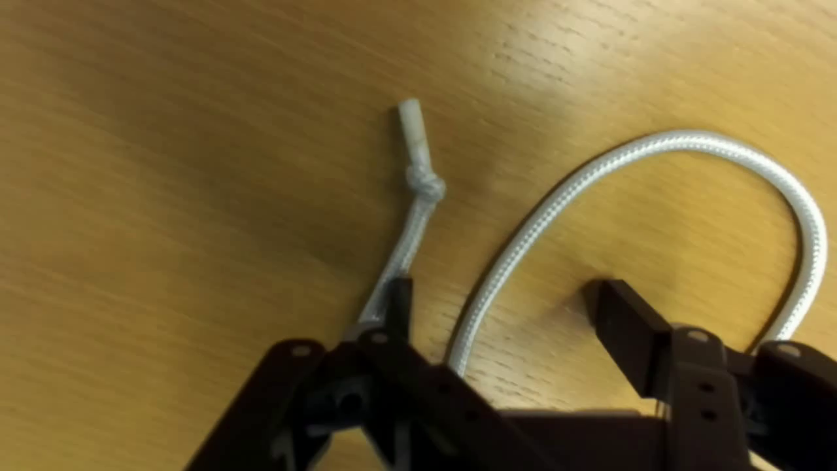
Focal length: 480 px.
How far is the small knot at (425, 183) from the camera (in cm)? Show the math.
Real size: about 1.5 cm
Edges: (408, 167), (441, 198)
Apparent size = sqrt((441 - 408)^2 + (198 - 167)^2) = 45 px
Distance from the camera = focal length * real size / apparent size = 480 * 1.5 / 45 = 16.0 cm
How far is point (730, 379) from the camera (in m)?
0.10
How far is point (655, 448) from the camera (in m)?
0.09
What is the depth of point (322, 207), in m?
0.16
